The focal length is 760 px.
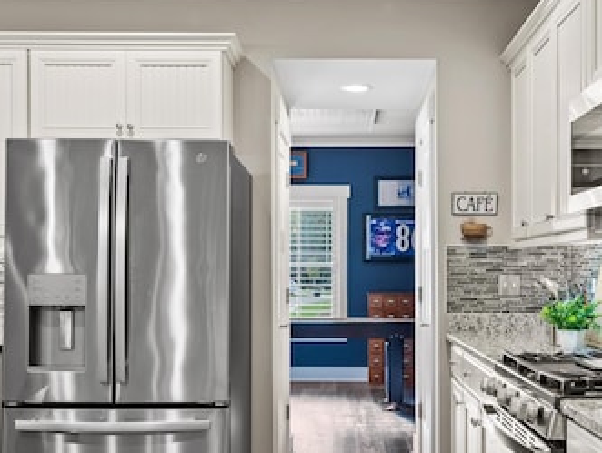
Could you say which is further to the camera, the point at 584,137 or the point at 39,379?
the point at 39,379

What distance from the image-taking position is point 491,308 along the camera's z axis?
397 centimetres

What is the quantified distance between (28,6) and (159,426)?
2381 mm

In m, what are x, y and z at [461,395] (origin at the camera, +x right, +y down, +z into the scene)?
(0.74, 0.78, 3.47)

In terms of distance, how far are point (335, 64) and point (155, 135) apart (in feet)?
3.55

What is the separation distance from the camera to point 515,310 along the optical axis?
13.0 ft

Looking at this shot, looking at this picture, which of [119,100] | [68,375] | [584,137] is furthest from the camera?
[119,100]

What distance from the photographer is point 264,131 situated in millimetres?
4119

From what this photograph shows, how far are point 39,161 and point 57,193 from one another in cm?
16

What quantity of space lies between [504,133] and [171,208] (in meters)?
1.85

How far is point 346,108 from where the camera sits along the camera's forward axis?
559cm

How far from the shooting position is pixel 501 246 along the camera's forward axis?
3969mm

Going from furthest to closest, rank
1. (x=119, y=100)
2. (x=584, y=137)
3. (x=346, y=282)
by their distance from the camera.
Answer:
(x=346, y=282) → (x=119, y=100) → (x=584, y=137)

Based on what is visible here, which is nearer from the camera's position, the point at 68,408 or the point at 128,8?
the point at 68,408

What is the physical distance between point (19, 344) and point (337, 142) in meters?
5.59

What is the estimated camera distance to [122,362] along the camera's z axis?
315cm

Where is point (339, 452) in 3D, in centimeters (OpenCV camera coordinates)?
(26, 155, 517)

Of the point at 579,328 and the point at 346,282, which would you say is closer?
the point at 579,328

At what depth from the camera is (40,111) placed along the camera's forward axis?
380cm

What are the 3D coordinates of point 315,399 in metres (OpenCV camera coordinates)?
(0.15, 1.69, 7.41)

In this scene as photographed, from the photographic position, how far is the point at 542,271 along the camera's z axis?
3.97 m

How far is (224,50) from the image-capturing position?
3.78 metres

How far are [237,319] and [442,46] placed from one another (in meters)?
1.83
